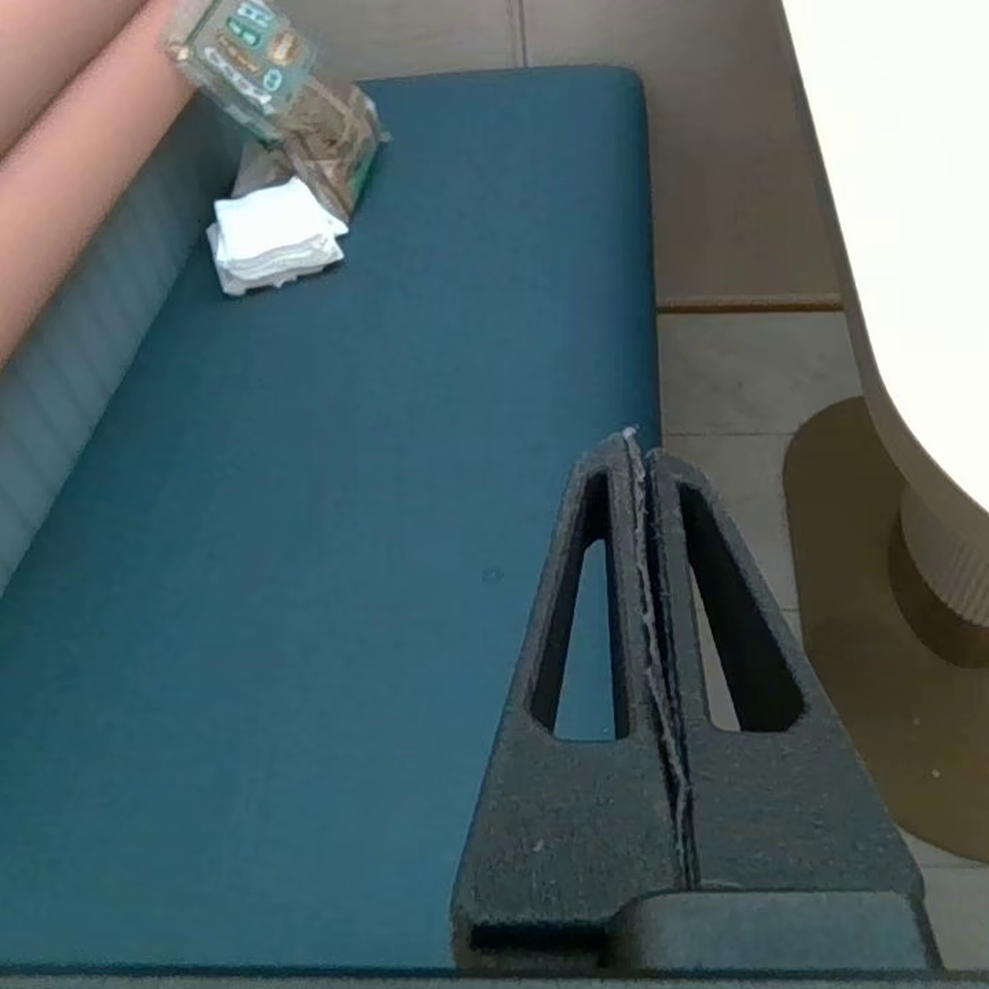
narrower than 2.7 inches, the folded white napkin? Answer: No
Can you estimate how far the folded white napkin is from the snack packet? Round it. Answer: As the crow flies, the snack packet to the folded white napkin is 7 inches.
